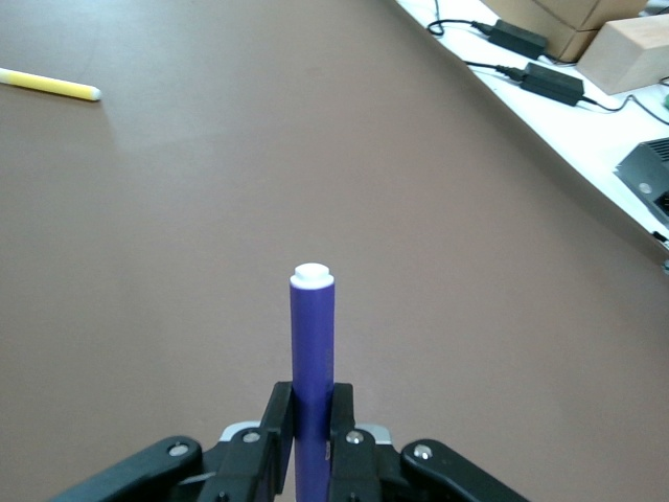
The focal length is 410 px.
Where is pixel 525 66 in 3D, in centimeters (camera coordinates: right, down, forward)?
(32.2, -32.5, 69.1)

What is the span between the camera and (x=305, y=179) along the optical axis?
1.568 ft

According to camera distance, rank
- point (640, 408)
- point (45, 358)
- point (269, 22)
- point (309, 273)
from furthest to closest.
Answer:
point (269, 22)
point (640, 408)
point (45, 358)
point (309, 273)

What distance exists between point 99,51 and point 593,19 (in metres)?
0.796

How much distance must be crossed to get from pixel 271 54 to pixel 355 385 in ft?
1.660

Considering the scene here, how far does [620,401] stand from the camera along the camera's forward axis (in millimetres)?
384

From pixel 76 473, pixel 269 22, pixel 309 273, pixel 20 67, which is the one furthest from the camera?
pixel 269 22

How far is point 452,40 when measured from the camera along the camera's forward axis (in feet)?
2.438

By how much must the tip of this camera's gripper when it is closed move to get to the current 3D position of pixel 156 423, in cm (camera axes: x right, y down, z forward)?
(-12.8, 6.6, 14.3)

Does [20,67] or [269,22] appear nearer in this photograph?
[20,67]

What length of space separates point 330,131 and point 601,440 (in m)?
0.448

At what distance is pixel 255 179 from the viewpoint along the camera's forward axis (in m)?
0.464

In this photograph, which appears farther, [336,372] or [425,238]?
[425,238]

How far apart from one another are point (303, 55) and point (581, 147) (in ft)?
1.478

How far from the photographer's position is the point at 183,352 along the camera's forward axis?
340mm

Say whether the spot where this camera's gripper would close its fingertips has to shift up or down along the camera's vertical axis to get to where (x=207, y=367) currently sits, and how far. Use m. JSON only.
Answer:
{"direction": "down", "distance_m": 0.031}

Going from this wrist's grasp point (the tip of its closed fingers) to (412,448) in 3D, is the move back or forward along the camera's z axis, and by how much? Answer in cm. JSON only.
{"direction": "back", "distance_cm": 5.3}

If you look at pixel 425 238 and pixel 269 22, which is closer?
pixel 425 238

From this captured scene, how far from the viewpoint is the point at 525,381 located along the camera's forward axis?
14.91 inches

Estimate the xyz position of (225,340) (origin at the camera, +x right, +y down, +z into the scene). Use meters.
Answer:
(-0.098, 0.074, 0.353)

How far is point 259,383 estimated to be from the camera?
0.337m

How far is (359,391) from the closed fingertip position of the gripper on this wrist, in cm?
19.3

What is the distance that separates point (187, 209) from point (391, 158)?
10.26 inches

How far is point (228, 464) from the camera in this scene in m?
0.102

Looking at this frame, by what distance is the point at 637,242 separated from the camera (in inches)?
20.21

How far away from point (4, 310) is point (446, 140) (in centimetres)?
53.0

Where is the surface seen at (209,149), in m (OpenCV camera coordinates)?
(-0.152, -0.126, 0.478)
